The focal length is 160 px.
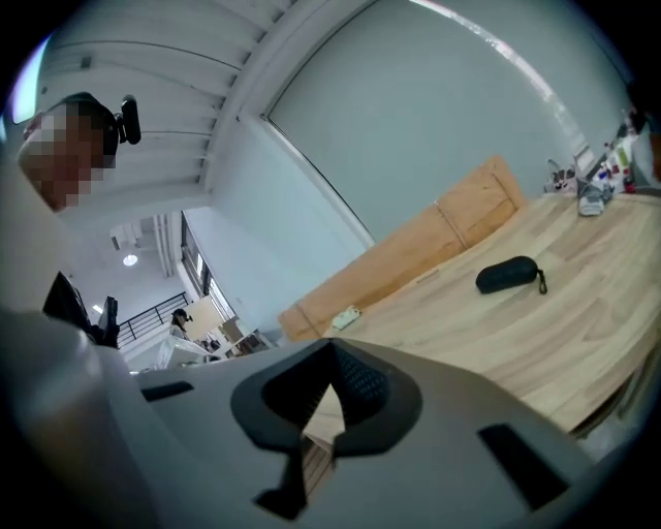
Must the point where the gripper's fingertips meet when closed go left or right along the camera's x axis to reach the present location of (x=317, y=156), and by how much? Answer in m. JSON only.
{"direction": "left", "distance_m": 0.080}

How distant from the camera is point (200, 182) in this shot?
1.470 m

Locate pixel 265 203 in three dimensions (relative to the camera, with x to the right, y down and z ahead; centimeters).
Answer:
(-51.7, -46.3, 116.8)

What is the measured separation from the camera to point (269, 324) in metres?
1.681

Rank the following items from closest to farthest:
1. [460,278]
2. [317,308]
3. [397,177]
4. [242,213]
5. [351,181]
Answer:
[460,278] < [397,177] < [351,181] < [317,308] < [242,213]

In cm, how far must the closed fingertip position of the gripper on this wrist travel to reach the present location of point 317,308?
106.8

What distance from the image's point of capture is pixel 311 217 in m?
1.007

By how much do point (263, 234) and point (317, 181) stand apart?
2.148ft

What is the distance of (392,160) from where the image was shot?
0.799 meters

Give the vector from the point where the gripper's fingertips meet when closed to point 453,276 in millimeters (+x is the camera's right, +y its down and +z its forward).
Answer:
(474, 9, 384)

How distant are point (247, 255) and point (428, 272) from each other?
156.3 cm

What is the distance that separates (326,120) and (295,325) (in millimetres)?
1678

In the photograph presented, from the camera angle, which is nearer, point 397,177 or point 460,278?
point 460,278

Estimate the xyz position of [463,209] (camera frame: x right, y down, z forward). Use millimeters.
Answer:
(595, -226, 547)

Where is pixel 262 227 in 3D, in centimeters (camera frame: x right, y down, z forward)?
(-57.8, -27.8, 126.9)

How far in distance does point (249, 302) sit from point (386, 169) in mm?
1943

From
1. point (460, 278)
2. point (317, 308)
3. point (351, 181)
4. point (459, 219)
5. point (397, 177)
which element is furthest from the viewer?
point (317, 308)

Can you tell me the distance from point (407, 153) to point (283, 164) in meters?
0.807

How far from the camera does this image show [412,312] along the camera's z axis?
0.504 m

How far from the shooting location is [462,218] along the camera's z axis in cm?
56.0

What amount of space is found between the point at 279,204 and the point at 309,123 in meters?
0.678

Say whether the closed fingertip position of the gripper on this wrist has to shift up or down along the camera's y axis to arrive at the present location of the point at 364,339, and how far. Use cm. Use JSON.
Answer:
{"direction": "down", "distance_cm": 26.4}

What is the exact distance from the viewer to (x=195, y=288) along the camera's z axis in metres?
3.720

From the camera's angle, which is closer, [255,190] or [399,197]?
[399,197]

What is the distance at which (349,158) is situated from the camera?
2.983 ft

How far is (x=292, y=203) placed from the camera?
1044mm

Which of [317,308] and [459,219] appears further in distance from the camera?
[317,308]
